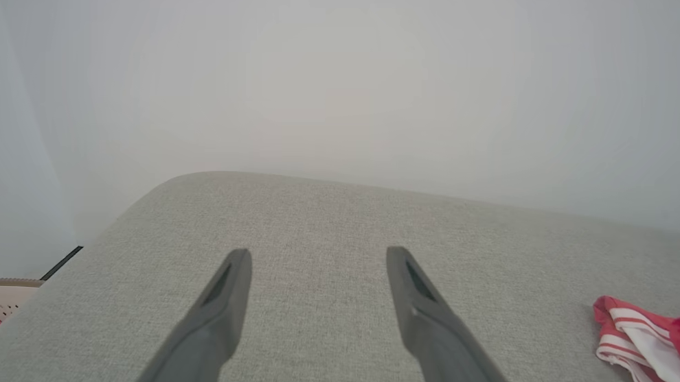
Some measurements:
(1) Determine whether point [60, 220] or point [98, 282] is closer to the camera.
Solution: point [98, 282]
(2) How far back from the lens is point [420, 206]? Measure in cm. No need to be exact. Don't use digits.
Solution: thirty-eight centimetres
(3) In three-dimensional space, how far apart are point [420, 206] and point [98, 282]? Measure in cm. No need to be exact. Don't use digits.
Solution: thirty-two centimetres
